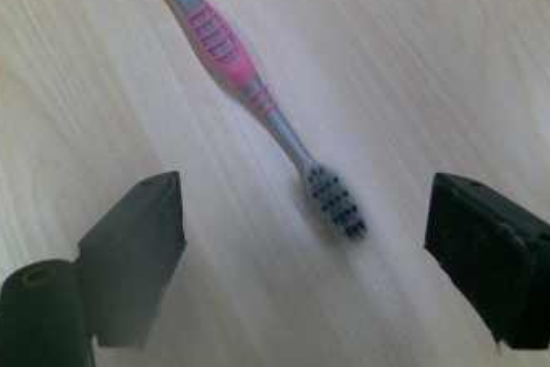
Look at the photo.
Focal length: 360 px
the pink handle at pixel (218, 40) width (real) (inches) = 0.5
